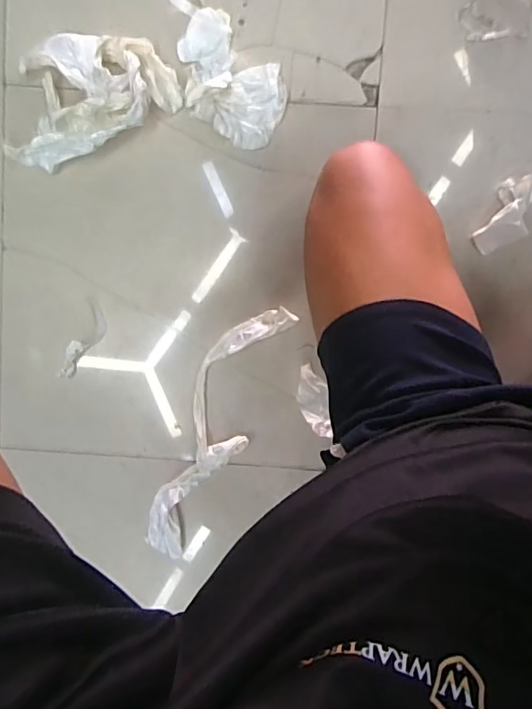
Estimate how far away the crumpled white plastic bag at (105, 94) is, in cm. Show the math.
Edge pixels: (4, 150), (173, 70)
True size: about 29.2 cm
Size in pixels = sqrt((173 - 4)^2 + (150 - 70)^2) = 187 px
Focal length: about 490 px
Depth = focal length * true size / size in pixels = 490 * 29.2 / 187 = 76.5 cm
